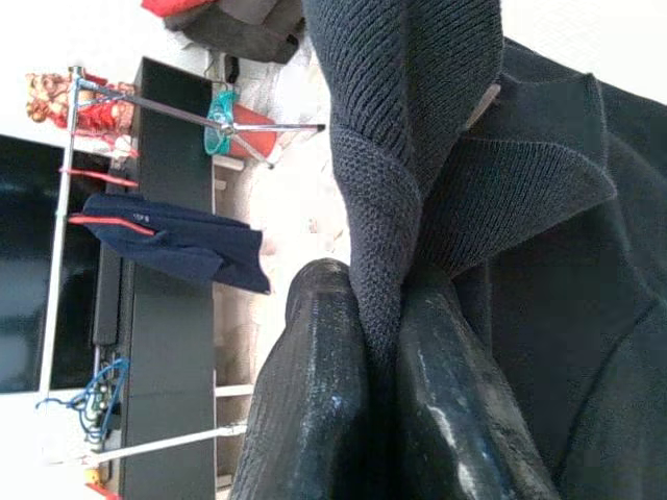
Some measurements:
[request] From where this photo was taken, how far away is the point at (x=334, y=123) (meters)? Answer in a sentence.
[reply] In this image, the depth of the point at (x=334, y=123) is roughly 0.072 meters.
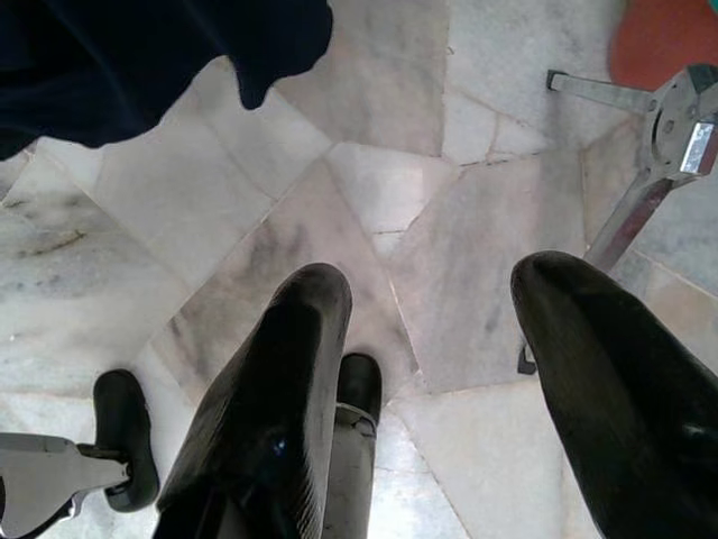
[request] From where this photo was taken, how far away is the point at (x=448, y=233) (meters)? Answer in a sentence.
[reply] In this image, the depth of the point at (x=448, y=233) is roughly 0.630 meters.
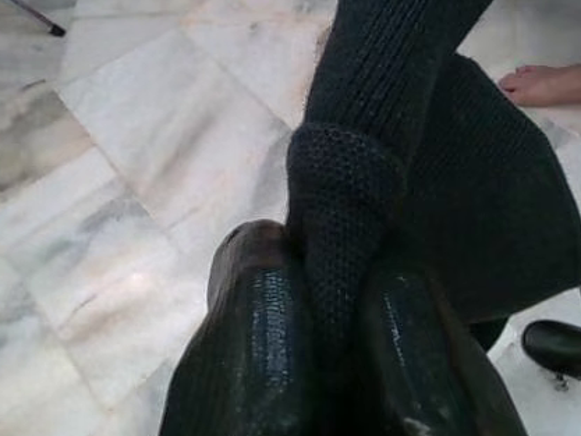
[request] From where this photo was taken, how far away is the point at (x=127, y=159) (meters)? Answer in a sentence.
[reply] In this image, the depth of the point at (x=127, y=159) is roughly 1.118 meters.
